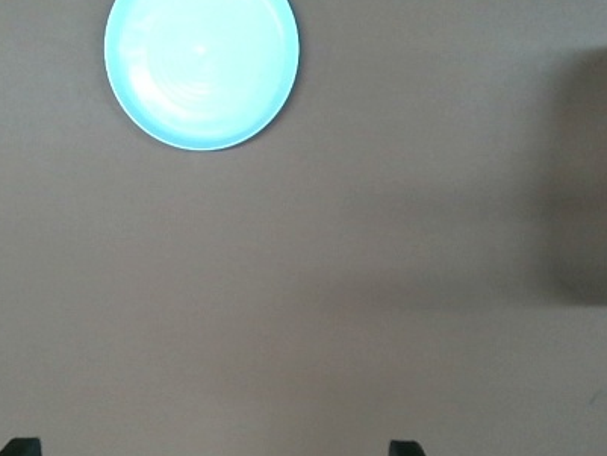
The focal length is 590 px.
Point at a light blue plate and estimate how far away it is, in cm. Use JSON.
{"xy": [202, 32], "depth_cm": 56.2}
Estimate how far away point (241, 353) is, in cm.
63.0
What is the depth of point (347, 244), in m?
0.603
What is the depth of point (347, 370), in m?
0.630
